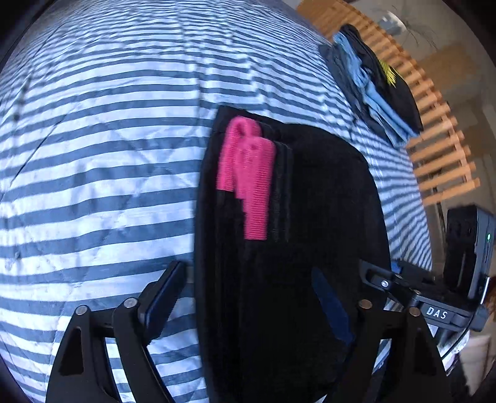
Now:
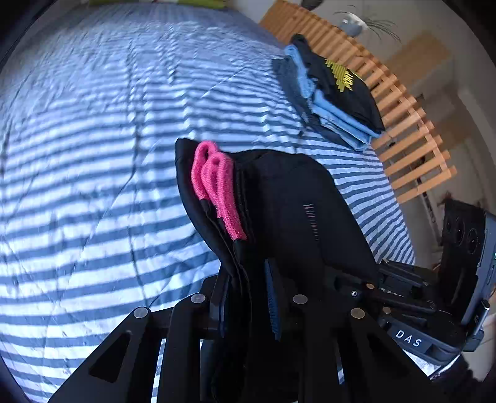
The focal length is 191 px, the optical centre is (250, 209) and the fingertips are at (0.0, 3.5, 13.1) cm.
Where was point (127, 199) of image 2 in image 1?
[189, 153]
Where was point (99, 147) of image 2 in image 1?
[152, 93]
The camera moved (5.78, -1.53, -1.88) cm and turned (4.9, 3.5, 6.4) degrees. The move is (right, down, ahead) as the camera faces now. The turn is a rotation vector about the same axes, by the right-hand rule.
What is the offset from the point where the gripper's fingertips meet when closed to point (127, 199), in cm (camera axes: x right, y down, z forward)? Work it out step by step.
Match in image 1: (189, 153)
Lens distortion: too large to triangulate
Depth by eye ≈ 15.2 cm
Right of the camera ≈ -11.5 cm
Down from the camera ≈ -0.9 cm
Offset = (right, down, depth) − fingertips = (-11.5, -0.9, 15.2) − (0.0, 3.5, 13.1) = (-11.5, -4.4, 2.1) cm
Would the fingertips close on that exact spot? no
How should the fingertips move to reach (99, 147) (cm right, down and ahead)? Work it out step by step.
Match in image 1: (152, 93)
Lens distortion: too large to triangulate
Depth by eye ≈ 15.3 cm
Right of the camera ≈ -16.6 cm
Down from the camera ≈ -6.8 cm
Offset = (right, down, depth) − fingertips = (-16.6, -6.8, 15.3) − (0.0, 3.5, 13.1) = (-16.6, -10.3, 2.2) cm
Would the fingertips close on that exact spot? no
